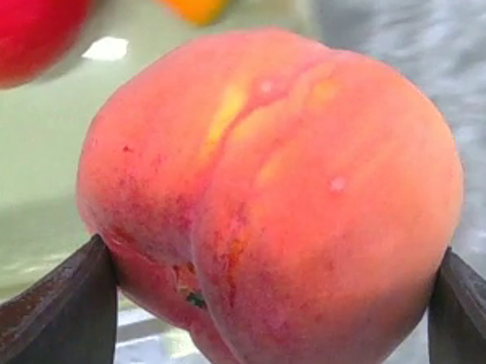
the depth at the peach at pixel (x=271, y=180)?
Roughly 11.4 cm.

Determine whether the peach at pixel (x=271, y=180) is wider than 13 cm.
Nope.

